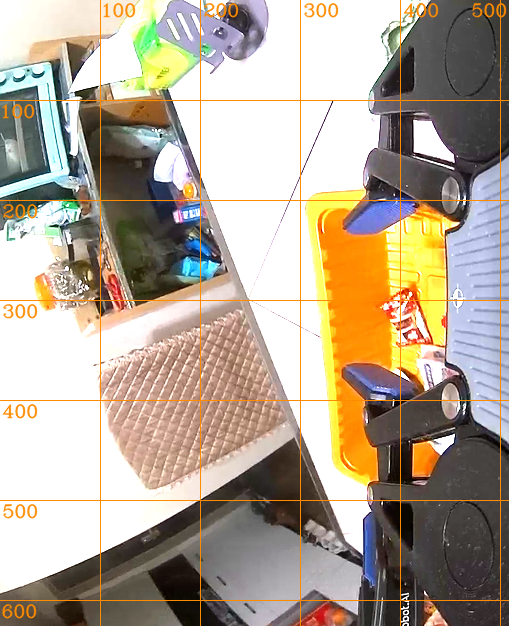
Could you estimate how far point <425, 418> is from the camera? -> 6.5 centimeters, roughly.
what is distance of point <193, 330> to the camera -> Roughly 103.8 centimeters.
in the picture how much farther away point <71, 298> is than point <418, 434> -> About 85.1 centimeters.
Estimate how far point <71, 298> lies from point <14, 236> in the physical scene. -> I'd say 29.5 centimeters.
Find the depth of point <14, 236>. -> About 88.7 centimeters.
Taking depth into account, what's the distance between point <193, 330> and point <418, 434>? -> Close to 99.6 centimeters.
